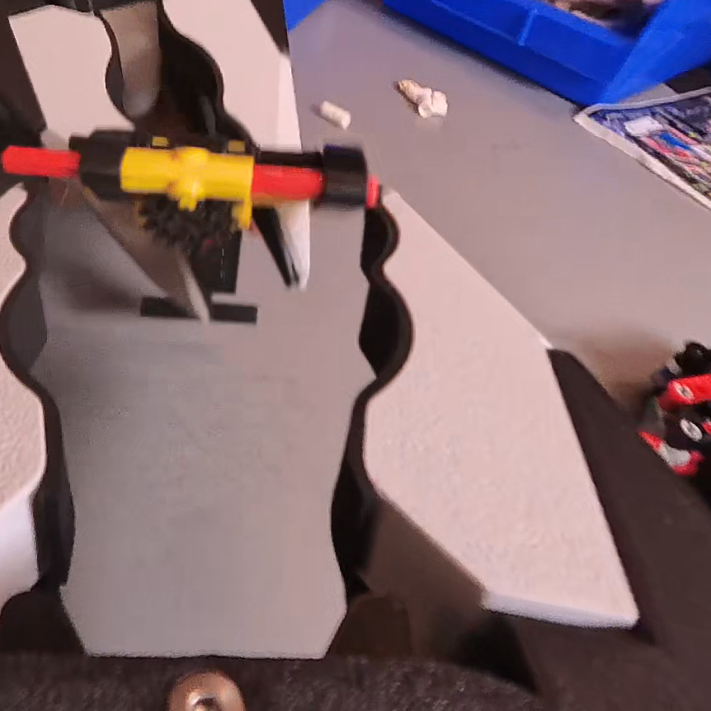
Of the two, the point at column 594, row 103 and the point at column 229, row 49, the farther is the point at column 594, row 103.
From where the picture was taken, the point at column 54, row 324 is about 23.3 centimetres away.
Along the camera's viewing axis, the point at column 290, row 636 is 19.2 centimetres out.
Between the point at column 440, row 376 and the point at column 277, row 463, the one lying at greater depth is the point at column 277, row 463.
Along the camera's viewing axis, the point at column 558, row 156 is 39.6 centimetres out.
